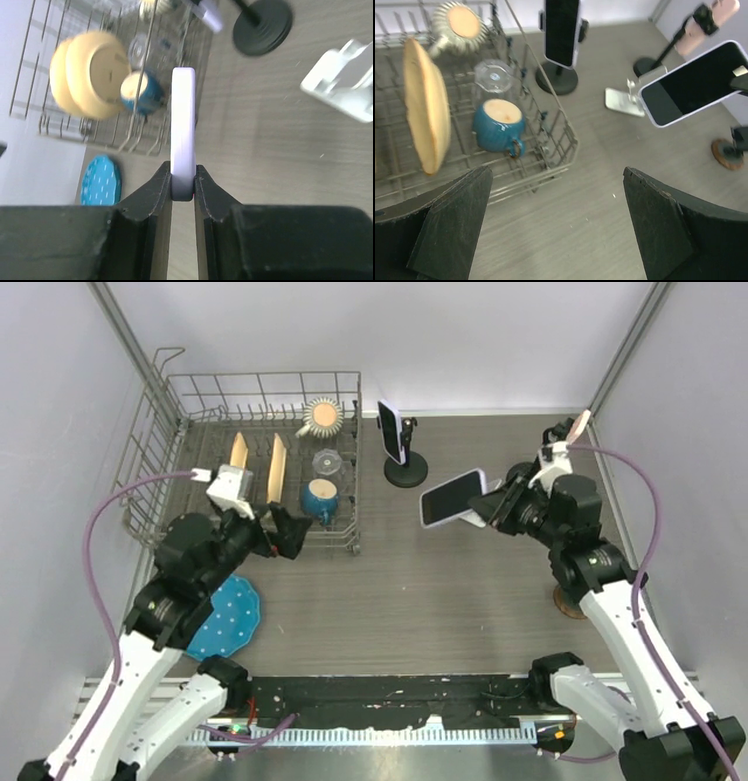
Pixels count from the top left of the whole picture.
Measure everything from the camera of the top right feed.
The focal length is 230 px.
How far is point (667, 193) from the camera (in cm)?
9.3
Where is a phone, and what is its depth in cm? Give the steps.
Pixel: (695, 84)
Edge pixels: (685, 63), (709, 107)
Size in the image = sqrt((709 - 685)^2 + (107 - 63)^2) = 50 px
Actual size ≈ 7.6 cm
Distance from the camera = focal length * actual size / size in the image = 230 * 7.6 / 50 = 35.0 cm
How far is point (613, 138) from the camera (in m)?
0.547
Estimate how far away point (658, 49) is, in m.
0.774
